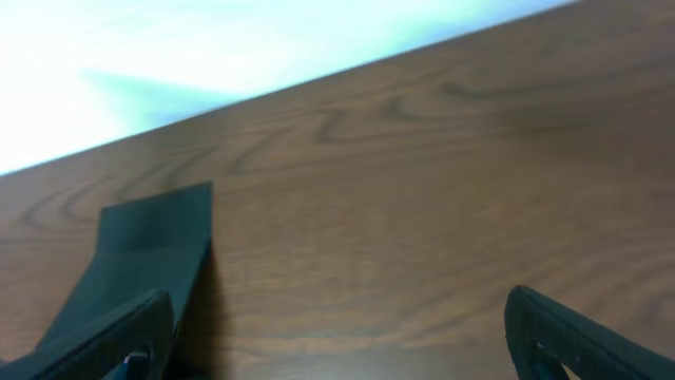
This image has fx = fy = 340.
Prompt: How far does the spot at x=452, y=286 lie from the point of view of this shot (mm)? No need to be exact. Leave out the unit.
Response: 345

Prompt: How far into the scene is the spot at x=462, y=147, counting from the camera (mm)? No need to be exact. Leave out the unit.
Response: 388

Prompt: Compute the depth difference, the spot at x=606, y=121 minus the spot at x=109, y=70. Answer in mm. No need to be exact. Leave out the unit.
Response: -113

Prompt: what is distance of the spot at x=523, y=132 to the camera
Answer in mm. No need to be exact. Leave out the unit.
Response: 372

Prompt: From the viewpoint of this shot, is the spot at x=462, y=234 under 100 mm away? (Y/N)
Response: N

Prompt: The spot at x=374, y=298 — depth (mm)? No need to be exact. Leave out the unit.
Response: 364

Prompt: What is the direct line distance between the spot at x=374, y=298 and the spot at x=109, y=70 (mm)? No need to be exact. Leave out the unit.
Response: 458

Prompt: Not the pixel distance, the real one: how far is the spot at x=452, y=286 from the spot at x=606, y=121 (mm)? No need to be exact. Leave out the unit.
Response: 233

